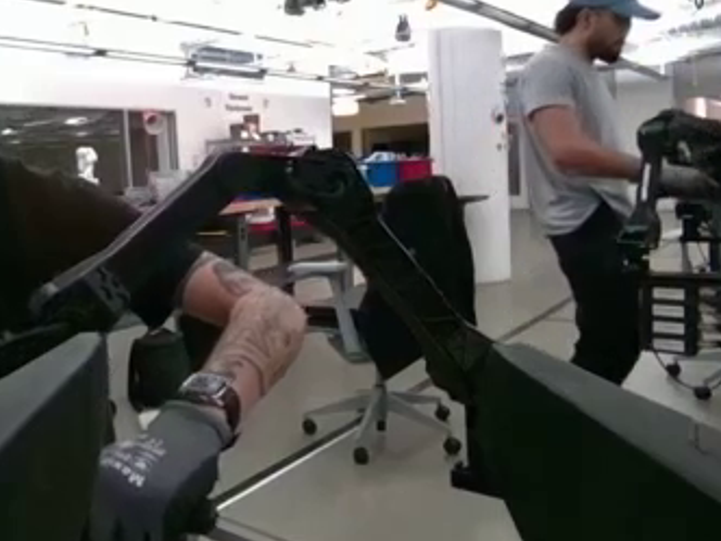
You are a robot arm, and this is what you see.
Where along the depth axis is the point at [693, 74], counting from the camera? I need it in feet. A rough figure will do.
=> Roughly 17ft from the viewpoint.
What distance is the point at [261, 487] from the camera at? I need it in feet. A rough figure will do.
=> Estimated at 9ft.
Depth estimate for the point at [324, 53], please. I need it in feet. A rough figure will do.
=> Estimated at 18ft.
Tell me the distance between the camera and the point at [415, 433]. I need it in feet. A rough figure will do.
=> 10ft.
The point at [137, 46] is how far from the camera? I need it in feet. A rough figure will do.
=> 16ft or so.
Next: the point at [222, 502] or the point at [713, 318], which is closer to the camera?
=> The point at [713, 318] is closer to the camera.
